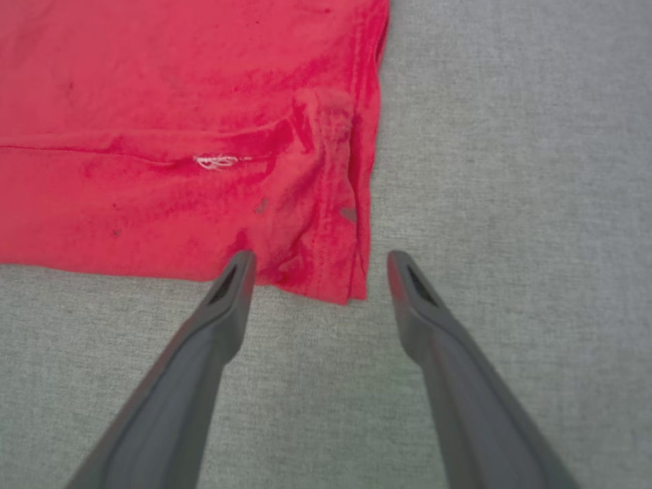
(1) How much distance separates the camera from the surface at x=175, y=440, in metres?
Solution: 0.056 metres
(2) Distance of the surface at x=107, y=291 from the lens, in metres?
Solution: 0.151 metres
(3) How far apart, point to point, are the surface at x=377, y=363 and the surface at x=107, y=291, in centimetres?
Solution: 12.8 centimetres
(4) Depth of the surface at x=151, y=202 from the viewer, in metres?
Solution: 0.151 metres
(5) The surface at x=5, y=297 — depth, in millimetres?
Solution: 154 millimetres
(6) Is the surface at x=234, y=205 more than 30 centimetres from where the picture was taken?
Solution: No
